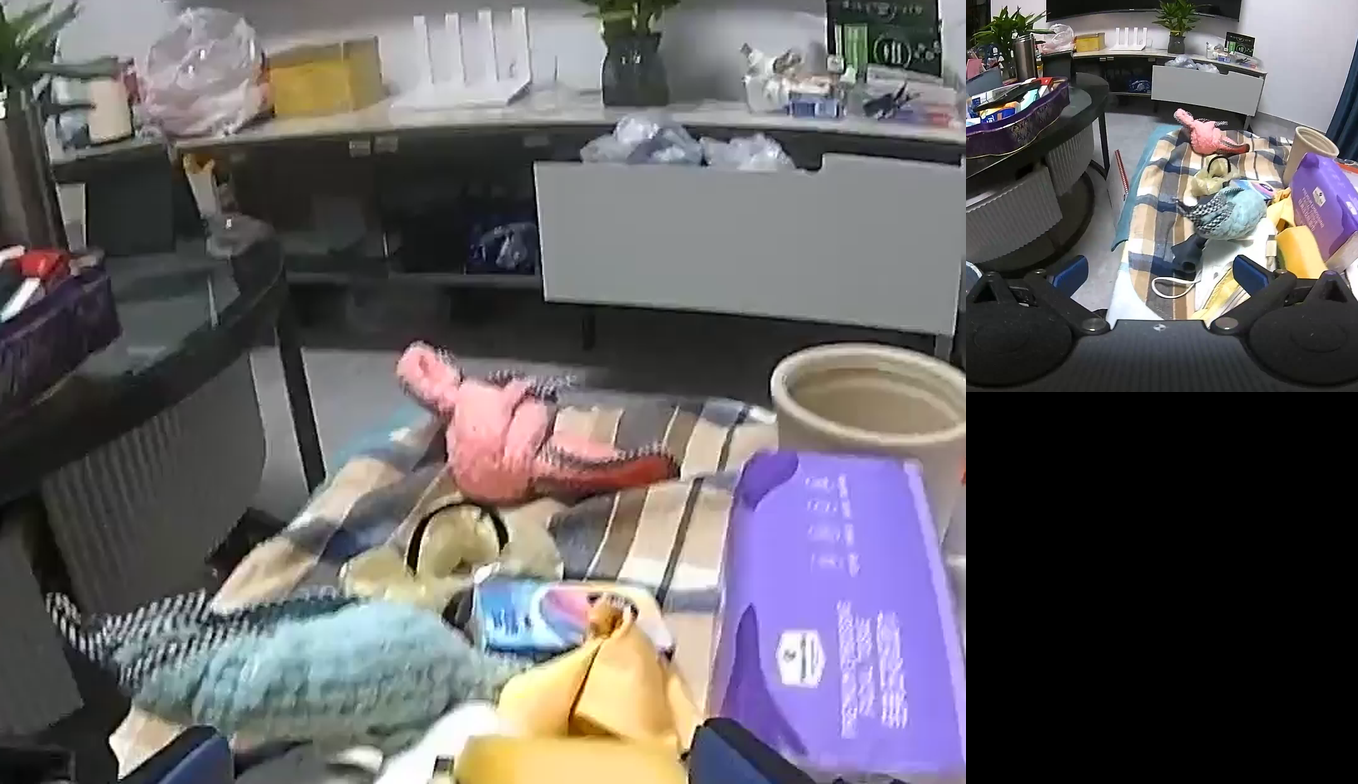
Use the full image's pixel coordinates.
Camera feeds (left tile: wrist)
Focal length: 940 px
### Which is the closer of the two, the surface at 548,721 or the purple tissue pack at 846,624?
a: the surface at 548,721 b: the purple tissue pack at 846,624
b

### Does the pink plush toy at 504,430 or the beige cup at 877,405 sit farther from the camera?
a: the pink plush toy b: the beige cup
a

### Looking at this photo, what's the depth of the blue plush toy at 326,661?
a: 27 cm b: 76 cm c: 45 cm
a

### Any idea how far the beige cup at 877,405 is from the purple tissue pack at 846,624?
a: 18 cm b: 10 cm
a

